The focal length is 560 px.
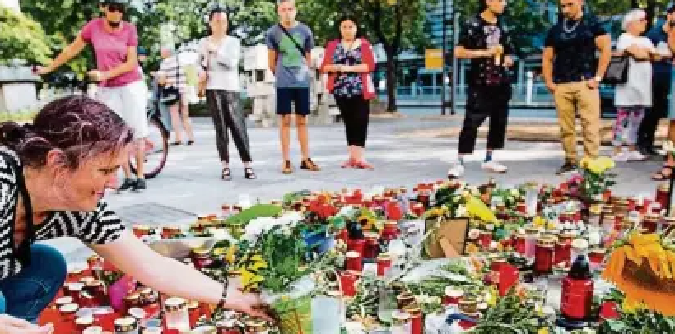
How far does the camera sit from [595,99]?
5347 millimetres

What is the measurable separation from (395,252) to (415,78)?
35458 mm

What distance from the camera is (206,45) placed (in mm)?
5971

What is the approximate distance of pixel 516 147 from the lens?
819 cm

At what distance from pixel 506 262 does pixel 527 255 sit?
0.29 meters

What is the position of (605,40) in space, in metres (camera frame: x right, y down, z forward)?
(2.62, -1.23, 5.58)

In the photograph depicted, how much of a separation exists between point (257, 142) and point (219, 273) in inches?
322

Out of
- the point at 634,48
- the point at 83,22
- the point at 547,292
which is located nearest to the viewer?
the point at 547,292

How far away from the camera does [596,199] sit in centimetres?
372

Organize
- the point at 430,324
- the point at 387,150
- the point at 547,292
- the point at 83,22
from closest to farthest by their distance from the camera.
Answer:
the point at 430,324 → the point at 547,292 → the point at 387,150 → the point at 83,22

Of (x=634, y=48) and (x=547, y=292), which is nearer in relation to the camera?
(x=547, y=292)

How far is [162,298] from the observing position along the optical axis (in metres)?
2.37

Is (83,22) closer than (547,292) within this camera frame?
No

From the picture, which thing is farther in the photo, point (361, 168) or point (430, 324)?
point (361, 168)

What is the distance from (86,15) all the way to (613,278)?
79.2ft

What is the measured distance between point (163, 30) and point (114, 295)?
24.5 meters

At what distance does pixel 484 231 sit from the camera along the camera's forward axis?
3.12m

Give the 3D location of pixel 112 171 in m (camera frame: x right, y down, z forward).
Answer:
(-0.60, 0.02, 1.52)

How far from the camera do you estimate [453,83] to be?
1625 centimetres

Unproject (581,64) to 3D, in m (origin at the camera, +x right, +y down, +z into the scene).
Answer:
(2.30, -0.95, 5.33)

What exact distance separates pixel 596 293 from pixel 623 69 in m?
4.79

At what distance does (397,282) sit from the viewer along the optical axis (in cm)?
234

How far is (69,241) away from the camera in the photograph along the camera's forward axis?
12.6 feet
